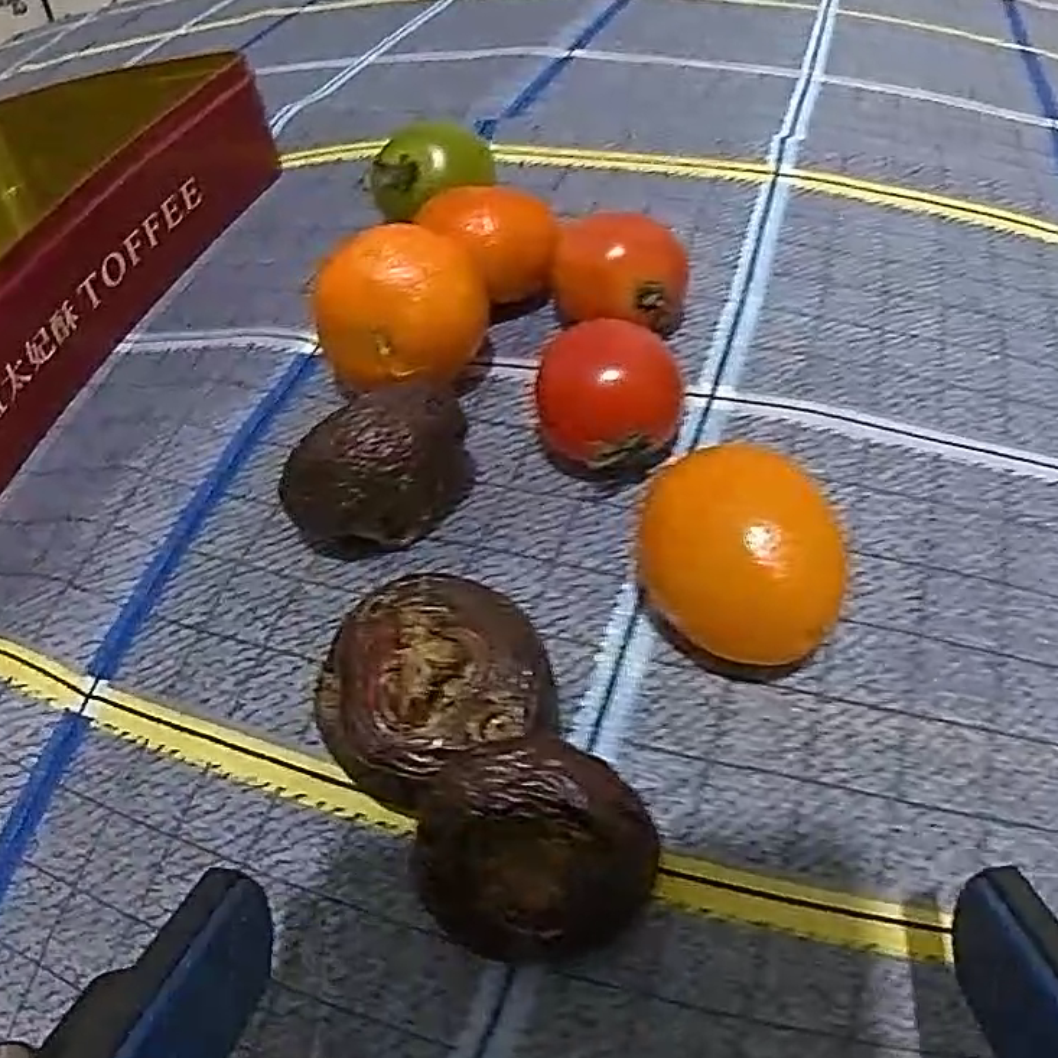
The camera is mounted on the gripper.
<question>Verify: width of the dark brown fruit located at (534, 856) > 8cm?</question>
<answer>No</answer>
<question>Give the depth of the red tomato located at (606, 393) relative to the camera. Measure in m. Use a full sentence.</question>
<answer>Looking through the camera, the red tomato located at (606, 393) is about 0.167m away.</answer>
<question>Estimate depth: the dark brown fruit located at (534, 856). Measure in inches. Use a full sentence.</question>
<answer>The dark brown fruit located at (534, 856) sits 4.6in from the camera.</answer>
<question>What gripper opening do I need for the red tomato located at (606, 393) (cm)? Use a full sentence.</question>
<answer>The true width of the red tomato located at (606, 393) is 2.9cm.</answer>
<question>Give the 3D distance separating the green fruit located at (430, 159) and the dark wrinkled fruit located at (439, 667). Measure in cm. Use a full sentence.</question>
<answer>The segment joining the green fruit located at (430, 159) and the dark wrinkled fruit located at (439, 667) has a length of 16.1cm.</answer>
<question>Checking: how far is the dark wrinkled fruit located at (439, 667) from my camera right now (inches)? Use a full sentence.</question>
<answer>From the lens, the dark wrinkled fruit located at (439, 667) is about 5.2in away.</answer>
